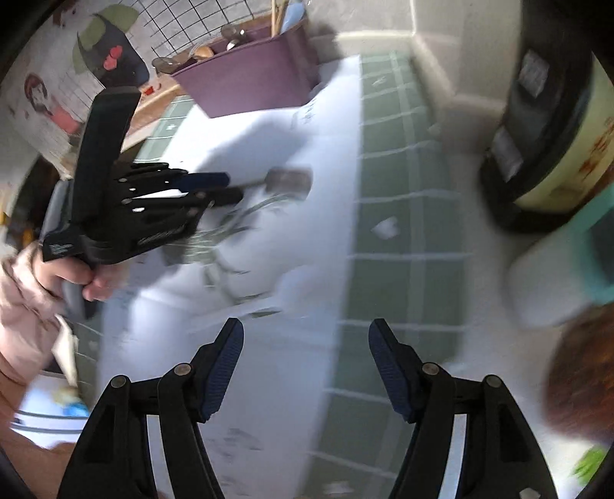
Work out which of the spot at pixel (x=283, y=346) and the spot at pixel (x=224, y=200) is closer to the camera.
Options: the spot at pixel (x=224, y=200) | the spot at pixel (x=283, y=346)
the spot at pixel (x=283, y=346)
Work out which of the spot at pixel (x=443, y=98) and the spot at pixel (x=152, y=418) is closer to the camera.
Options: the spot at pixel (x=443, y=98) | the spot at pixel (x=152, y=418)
the spot at pixel (x=443, y=98)
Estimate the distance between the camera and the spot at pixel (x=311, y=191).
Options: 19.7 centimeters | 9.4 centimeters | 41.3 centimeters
19.7 centimeters
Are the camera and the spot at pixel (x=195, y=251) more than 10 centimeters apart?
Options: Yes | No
Yes
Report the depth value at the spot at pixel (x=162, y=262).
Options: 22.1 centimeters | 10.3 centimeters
22.1 centimeters
